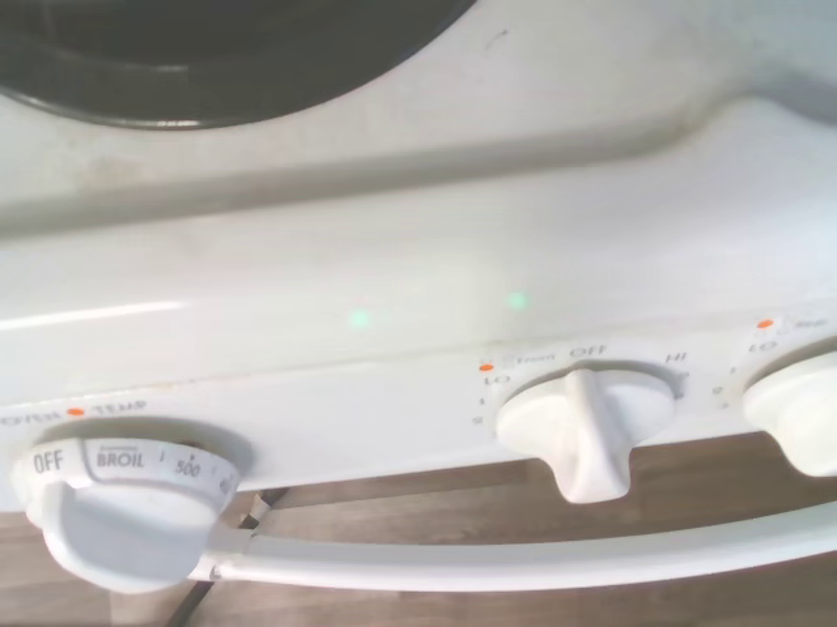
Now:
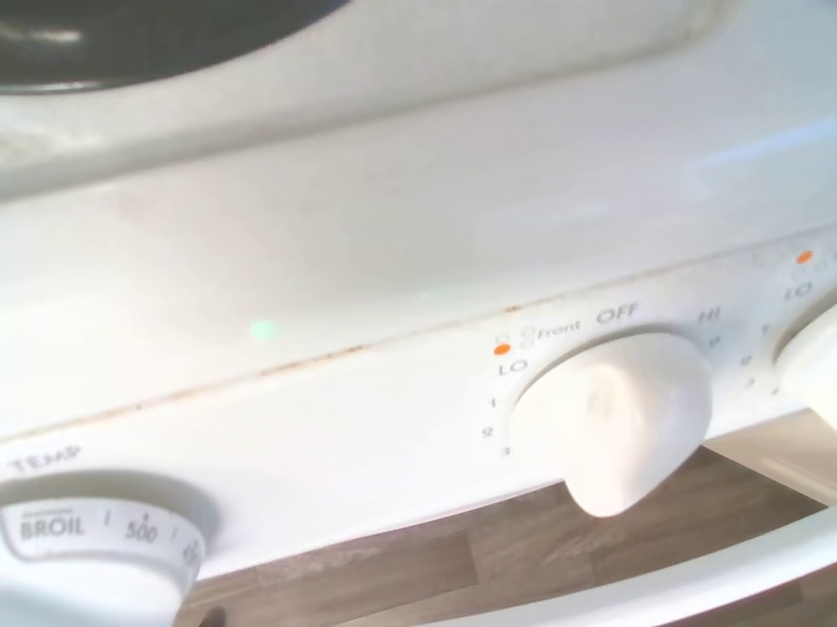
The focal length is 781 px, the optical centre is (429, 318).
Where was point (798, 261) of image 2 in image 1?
[759, 326]
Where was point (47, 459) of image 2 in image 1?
[121, 407]
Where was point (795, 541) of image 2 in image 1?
[765, 532]
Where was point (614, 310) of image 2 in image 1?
[585, 349]
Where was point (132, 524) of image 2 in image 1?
[181, 462]
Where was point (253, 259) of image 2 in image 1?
[281, 292]
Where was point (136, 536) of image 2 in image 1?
[183, 471]
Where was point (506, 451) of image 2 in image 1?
[494, 435]
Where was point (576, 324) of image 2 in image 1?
[551, 356]
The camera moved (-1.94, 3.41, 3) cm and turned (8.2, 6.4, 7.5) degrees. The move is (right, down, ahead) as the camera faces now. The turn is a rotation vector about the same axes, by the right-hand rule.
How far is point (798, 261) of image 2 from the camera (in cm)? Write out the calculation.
Same point in image 1: (759, 326)
Lens distortion: small
With the camera's turn undone = (759, 326) rotated by (-8.2, -6.4, -7.5) degrees = (668, 399)
Shift in y = 399 - 261 = 138 px
Pixels from centre = 399 - 318 = 81 px
Depth = (focal length × move down - pixels from centre × move ahead) / shift = (781 × 3.41 - 81 × 3) / 138 = (2663.21 - 243) / 138 = 2420.21 / 138 = 17.5 cm
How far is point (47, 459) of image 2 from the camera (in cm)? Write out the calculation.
Same point in image 1: (121, 407)
Lens distortion: small
With the camera's turn undone = (121, 407) rotated by (-8.2, -6.4, -7.5) degrees = (27, 580)
Shift in y = 580 - 459 = 121 px
Pixels from centre = 580 - 318 = 262 px
Depth = (focal length × move down - pixels from centre × move ahead) / shift = (781 × 3.41 - 262 × 3) / 121 = (2663.21 - 786) / 121 = 1877.21 / 121 = 15.5 cm
